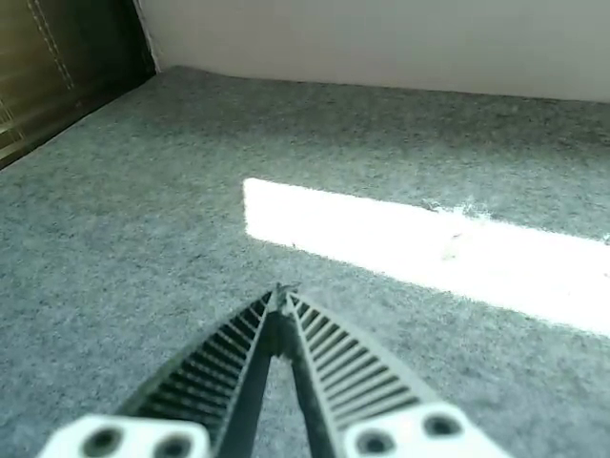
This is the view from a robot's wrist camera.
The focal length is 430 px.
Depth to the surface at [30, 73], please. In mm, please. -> 488mm
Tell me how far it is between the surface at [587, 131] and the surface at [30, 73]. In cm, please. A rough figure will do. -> 57cm
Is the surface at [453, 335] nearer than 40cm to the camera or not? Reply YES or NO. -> YES
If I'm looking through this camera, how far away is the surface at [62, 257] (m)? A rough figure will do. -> 0.31m
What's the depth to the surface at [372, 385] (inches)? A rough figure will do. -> 3in
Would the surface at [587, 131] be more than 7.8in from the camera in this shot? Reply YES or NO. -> YES
